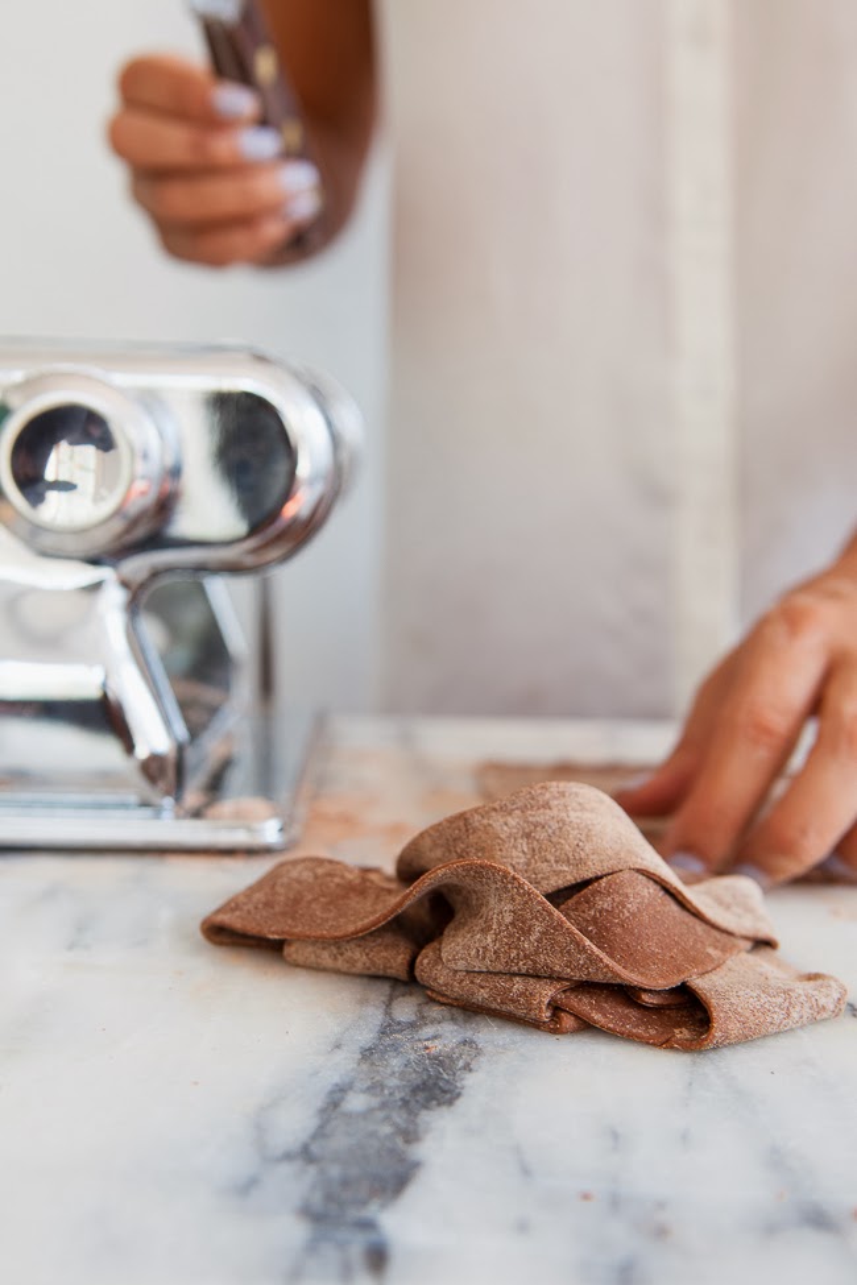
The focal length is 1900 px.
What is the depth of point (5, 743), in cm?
75.6
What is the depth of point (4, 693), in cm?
75.3
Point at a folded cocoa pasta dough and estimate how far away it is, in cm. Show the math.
Location: (545, 924)
Endpoints: (234, 898), (840, 987)
Apparent span = √((840 − 234)² + (987 − 898)²) = 613 px
Physical span ≈ 19.0 cm
Depth = focal length × physical span / apparent span = 1900 × 19.0 / 613 = 58.9 cm
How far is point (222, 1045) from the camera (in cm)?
56.3
